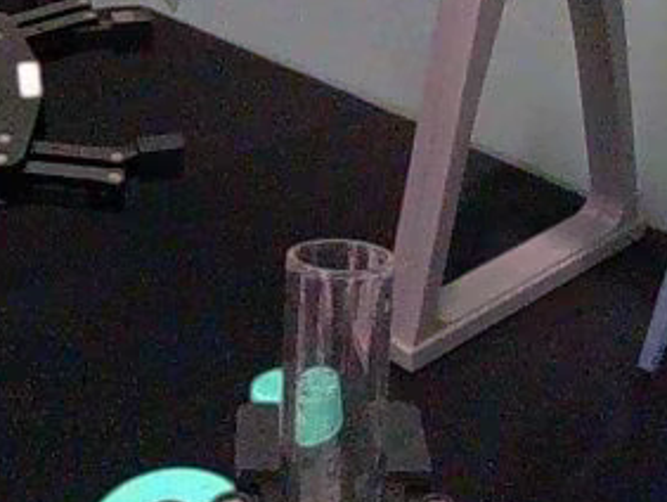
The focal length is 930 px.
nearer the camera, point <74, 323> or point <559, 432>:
Point <559, 432>
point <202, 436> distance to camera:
379 millimetres
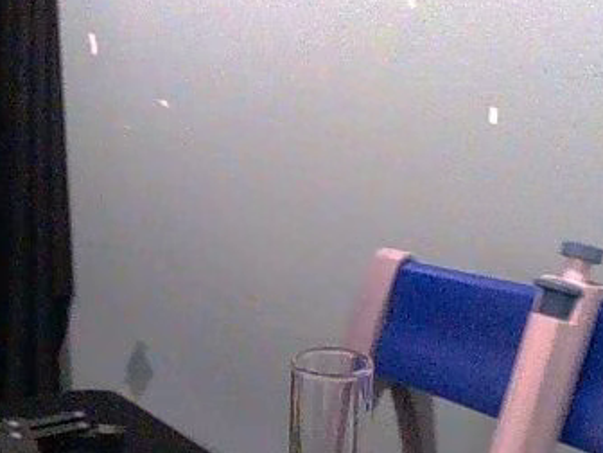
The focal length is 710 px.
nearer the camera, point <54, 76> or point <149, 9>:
Point <149, 9>
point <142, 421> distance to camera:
822 millimetres
